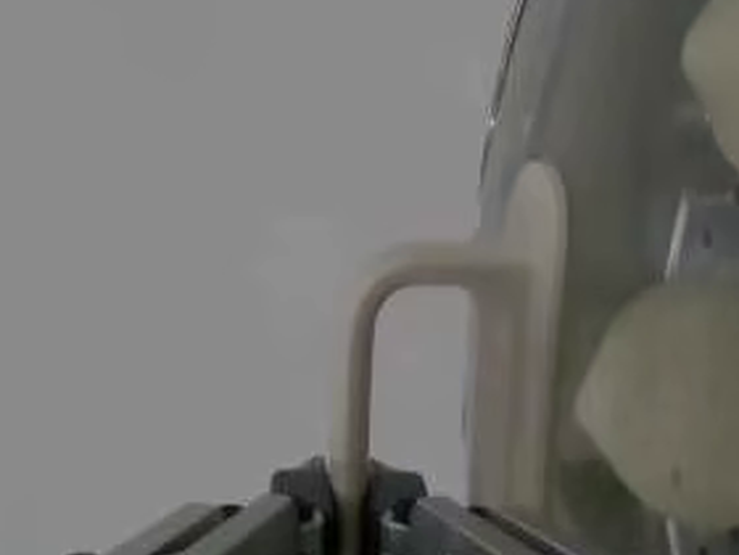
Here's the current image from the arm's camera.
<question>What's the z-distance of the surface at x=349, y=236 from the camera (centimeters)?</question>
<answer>49.0 centimeters</answer>
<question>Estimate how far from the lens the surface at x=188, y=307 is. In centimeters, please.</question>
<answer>47.1 centimeters</answer>
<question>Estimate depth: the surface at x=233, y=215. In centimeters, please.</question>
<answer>46.7 centimeters</answer>
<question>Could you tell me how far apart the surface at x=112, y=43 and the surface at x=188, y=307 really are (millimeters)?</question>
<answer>144 millimeters</answer>
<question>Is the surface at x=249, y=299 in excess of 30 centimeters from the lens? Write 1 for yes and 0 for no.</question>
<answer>1</answer>
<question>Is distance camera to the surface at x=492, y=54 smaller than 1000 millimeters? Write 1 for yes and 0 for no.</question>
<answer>1</answer>
